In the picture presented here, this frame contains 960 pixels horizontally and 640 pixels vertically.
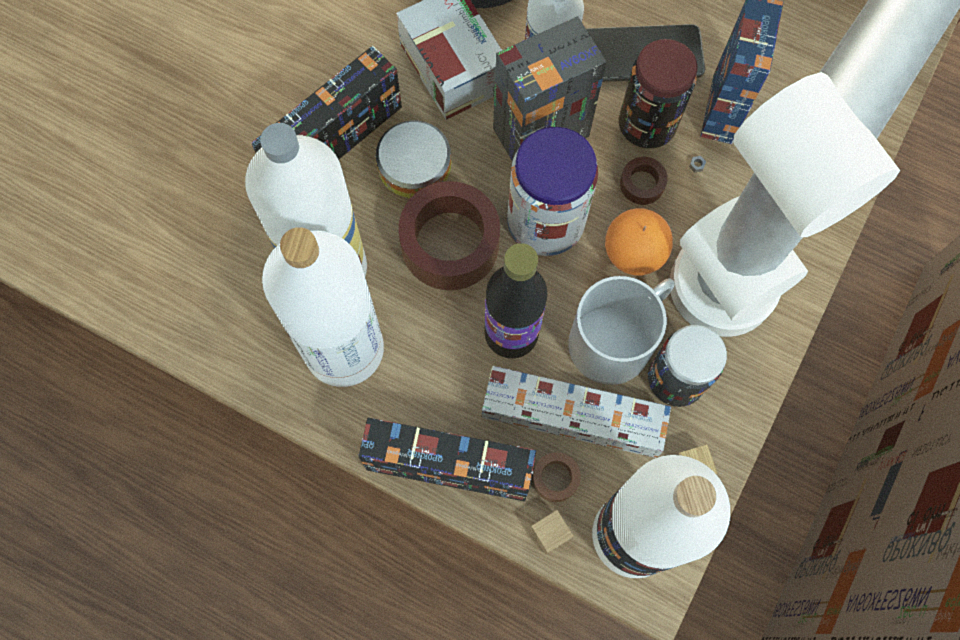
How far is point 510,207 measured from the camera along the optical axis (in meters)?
1.115

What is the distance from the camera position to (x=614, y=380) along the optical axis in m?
1.106

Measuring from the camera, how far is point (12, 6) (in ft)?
4.125

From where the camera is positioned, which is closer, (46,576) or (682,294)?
(682,294)

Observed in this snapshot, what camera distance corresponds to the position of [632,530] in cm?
84.7

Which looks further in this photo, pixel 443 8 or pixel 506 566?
pixel 506 566

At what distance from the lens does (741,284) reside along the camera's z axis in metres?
1.027

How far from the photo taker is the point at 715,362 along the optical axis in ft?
3.347

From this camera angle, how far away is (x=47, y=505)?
1767 millimetres

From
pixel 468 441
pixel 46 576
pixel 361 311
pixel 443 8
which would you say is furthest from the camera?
pixel 46 576

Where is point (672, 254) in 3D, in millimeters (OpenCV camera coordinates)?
(218, -74, 1169)

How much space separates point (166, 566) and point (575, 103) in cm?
110.1

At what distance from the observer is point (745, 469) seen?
1.098 metres

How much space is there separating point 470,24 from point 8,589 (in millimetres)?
1233

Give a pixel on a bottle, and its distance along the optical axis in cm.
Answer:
(300, 188), 90.2 cm

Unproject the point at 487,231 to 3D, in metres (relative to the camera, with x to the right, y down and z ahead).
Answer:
(0.008, -0.096, 1.124)

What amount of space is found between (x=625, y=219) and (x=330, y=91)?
350 mm

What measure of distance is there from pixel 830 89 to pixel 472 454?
46.6cm
